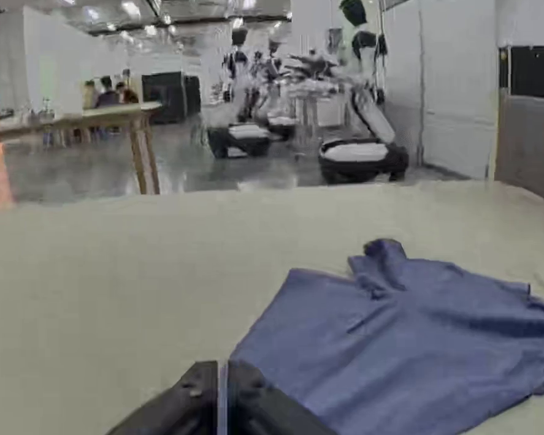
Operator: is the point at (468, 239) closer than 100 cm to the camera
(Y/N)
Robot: Y.
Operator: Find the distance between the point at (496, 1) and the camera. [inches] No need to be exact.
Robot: 82
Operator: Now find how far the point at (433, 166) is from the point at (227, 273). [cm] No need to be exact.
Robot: 325
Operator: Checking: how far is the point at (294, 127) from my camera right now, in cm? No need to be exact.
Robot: 500
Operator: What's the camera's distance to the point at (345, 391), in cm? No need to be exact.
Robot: 36
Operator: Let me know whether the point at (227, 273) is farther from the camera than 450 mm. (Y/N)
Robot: Y.
